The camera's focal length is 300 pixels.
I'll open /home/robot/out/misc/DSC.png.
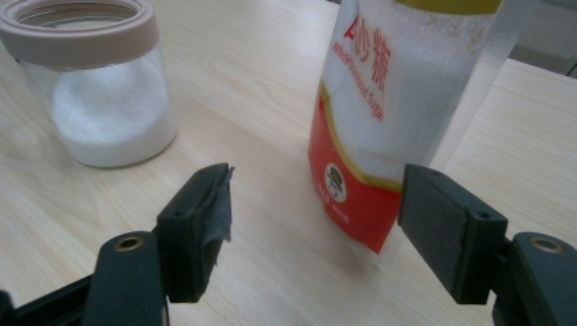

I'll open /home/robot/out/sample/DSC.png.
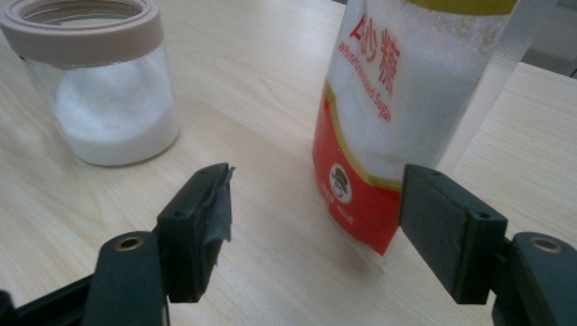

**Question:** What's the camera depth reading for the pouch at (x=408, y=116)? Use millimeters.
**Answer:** The z-distance from the camera to the pouch at (x=408, y=116) is 111 millimetres.

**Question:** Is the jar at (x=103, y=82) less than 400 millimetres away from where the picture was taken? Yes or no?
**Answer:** yes

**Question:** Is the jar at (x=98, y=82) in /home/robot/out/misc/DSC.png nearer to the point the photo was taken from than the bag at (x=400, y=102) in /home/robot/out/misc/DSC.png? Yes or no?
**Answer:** no

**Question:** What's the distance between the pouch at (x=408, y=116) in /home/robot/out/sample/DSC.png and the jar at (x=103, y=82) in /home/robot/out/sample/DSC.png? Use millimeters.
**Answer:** Between the pouch at (x=408, y=116) in /home/robot/out/sample/DSC.png and the jar at (x=103, y=82) in /home/robot/out/sample/DSC.png, the distance is 161 millimetres.

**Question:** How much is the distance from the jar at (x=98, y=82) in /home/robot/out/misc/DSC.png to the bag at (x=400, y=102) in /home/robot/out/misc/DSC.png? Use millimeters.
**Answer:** Taking depth into account, the jar at (x=98, y=82) in /home/robot/out/misc/DSC.png and the bag at (x=400, y=102) in /home/robot/out/misc/DSC.png are 160 millimetres apart.

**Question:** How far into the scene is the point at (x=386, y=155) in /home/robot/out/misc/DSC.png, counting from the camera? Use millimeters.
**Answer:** The camera is separated from the point at (x=386, y=155) in /home/robot/out/misc/DSC.png by 126 millimetres.

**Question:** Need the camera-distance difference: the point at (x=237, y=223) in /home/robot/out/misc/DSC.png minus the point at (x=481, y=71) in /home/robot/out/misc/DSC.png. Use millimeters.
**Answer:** The additional distance from the camera to the point at (x=237, y=223) in /home/robot/out/misc/DSC.png, beyond the point at (x=481, y=71) in /home/robot/out/misc/DSC.png, is 96 millimetres.

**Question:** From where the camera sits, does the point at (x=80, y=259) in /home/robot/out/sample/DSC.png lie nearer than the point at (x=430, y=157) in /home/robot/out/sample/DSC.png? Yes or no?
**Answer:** no

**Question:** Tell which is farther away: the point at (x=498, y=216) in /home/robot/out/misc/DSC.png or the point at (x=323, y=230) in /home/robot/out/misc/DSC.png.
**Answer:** In terms of distance to the camera, between the point at (x=498, y=216) in /home/robot/out/misc/DSC.png and the point at (x=323, y=230) in /home/robot/out/misc/DSC.png the larger belongs to the point at (x=323, y=230) in /home/robot/out/misc/DSC.png.

